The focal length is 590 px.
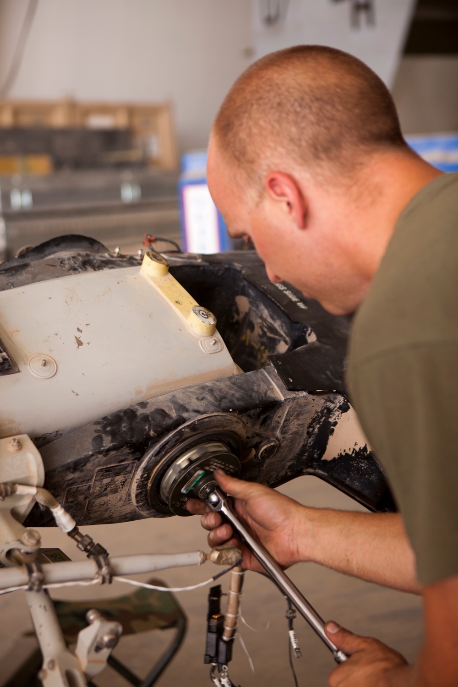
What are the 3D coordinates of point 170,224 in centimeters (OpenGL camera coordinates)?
(-41, 83, -414)

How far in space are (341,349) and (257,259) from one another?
1.15 feet

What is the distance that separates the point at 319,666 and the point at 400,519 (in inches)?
35.1

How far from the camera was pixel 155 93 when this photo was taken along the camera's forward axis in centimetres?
512

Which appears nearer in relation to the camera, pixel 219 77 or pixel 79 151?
pixel 79 151

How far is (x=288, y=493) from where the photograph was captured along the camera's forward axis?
2277mm

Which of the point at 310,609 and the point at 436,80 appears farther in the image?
the point at 436,80

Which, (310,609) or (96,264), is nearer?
(310,609)

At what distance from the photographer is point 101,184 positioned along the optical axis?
3965mm

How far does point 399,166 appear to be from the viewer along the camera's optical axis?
724 mm

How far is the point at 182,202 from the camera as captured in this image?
3113 millimetres

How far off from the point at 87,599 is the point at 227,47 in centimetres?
503

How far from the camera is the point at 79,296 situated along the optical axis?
959 mm

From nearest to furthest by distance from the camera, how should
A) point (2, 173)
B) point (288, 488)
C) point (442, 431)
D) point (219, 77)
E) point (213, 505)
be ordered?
1. point (442, 431)
2. point (213, 505)
3. point (288, 488)
4. point (2, 173)
5. point (219, 77)

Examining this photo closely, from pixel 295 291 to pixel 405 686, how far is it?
715mm

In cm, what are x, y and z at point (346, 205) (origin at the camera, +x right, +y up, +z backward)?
(15, 17, -74)

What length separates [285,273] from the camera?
86cm

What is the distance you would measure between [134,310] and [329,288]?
33 centimetres

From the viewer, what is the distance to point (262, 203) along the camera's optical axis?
2.63 feet

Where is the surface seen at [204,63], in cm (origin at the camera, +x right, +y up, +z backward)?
(-21, 249, -528)

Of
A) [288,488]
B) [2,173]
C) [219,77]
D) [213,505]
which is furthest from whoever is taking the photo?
[219,77]

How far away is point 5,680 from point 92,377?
932mm

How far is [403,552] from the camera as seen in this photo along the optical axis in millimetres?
882
